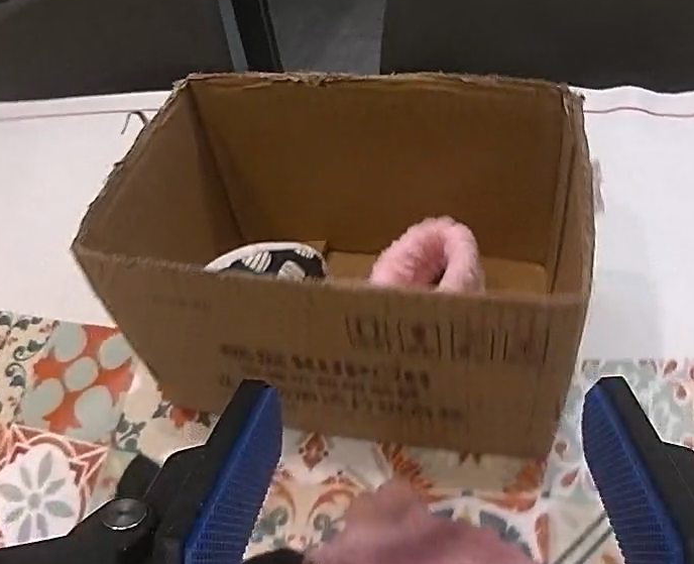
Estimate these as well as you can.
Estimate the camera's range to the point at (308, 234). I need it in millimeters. It's 441 mm away.
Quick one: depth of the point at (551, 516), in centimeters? It's about 31.2 cm away.
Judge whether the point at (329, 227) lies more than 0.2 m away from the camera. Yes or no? Yes
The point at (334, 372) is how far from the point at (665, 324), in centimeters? That's roughly 22.8 cm.
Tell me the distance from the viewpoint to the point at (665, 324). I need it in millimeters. Roughly 370 mm.
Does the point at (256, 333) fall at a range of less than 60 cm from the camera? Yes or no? Yes
